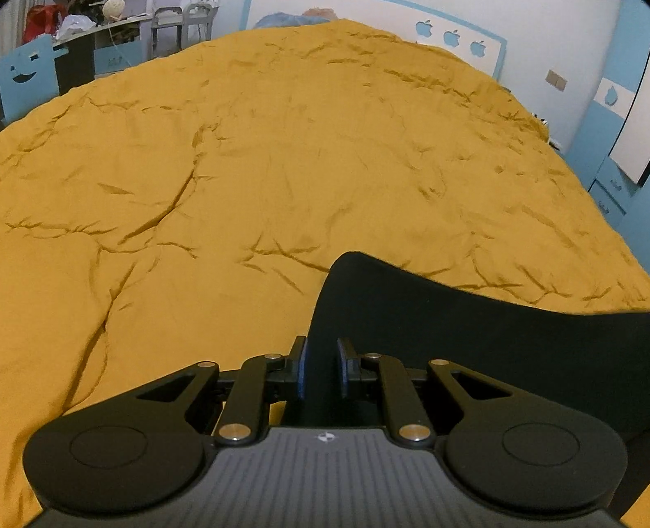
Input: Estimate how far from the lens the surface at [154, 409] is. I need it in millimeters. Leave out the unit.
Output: 61
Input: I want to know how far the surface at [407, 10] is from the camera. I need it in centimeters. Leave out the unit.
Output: 113.9
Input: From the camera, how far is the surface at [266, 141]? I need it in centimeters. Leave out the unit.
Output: 37.5
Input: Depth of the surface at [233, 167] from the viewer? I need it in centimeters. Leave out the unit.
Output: 31.9
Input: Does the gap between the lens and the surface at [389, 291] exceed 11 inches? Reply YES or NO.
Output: NO
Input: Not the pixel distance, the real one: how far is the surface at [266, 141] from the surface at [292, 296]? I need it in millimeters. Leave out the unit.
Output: 257
